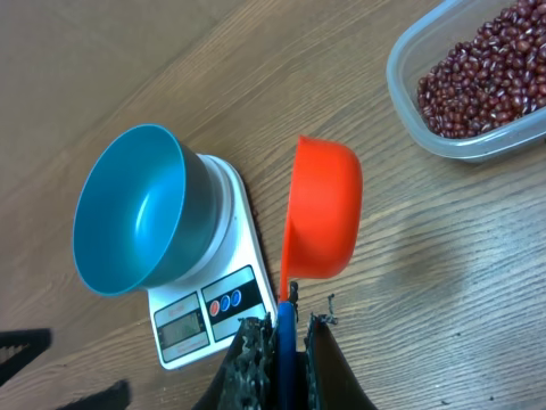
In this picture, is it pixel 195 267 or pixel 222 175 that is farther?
pixel 222 175

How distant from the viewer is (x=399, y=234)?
30.5 centimetres

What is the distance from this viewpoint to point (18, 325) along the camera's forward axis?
62.0cm

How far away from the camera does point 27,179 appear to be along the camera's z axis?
0.75m

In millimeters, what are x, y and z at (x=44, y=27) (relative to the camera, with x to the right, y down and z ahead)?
(-301, -234, 504)

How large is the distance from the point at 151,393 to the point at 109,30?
0.47m

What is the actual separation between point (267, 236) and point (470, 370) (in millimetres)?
213

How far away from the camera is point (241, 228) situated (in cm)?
37.6

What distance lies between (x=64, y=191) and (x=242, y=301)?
46.1 cm

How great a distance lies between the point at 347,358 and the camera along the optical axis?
0.991 feet

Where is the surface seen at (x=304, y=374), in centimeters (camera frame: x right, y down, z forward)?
(0.6, 3.3, 7.3)

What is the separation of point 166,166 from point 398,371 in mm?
311

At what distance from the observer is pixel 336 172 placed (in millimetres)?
125

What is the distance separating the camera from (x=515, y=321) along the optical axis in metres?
0.24

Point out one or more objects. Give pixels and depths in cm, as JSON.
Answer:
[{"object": "empty scoop", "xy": [321, 211], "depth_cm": 12.1}, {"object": "beans", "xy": [528, 57], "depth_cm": 23.6}]

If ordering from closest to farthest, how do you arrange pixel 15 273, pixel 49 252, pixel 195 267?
pixel 195 267
pixel 49 252
pixel 15 273

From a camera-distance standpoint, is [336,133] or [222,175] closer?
[336,133]

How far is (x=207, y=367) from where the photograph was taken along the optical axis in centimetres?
38.3
